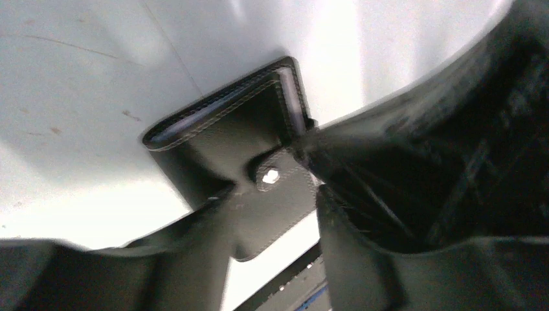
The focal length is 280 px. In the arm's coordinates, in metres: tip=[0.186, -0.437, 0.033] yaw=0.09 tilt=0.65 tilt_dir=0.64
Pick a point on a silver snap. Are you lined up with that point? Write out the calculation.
Silver snap: pixel (271, 176)
Where the gripper would land if lowered straight down: (261, 180)
Gap right in the image ~ 0.006 m
Gap up in the image ~ -0.001 m
Image right, in the arm's axes = (cos(yaw), sin(yaw)) = (cos(0.09), sin(0.09)) = (0.996, 0.090)
Image up, in the arm's axes = (-sin(yaw), cos(yaw)) = (-0.090, 0.996)
Move = gap right * image right + gap up * image up = 0.006 * (0.996, 0.090) + (-0.001) * (-0.090, 0.996) = (0.006, 0.000) m
Target = tip + move = (0.186, -0.437) + (0.006, 0.000) = (0.192, -0.437) m
Length of the move = sqrt(0.006**2 + 0.000**2) = 0.006 m
Lined up (within 0.02 m)? 0.006 < 0.02, so yes
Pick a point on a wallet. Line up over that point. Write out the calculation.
Wallet: pixel (218, 145)
Where the gripper would land if lowered straight down: (261, 180)
Gap right in the image ~ -0.023 m
Gap up in the image ~ 0.028 m
Image right, in the arm's axes = (cos(yaw), sin(yaw)) = (cos(0.09), sin(0.09)) = (0.996, 0.090)
Image up, in the arm's axes = (-sin(yaw), cos(yaw)) = (-0.090, 0.996)
Move = gap right * image right + gap up * image up = -0.023 * (0.996, 0.090) + 0.028 * (-0.090, 0.996) = (-0.025, 0.026) m
Target = tip + move = (0.186, -0.437) + (-0.025, 0.026) = (0.161, -0.411) m
Length of the move = sqrt((-0.025)**2 + 0.026**2) = 0.036 m
Already lined up (within 0.02 m)? 0.036 >= 0.02, so no
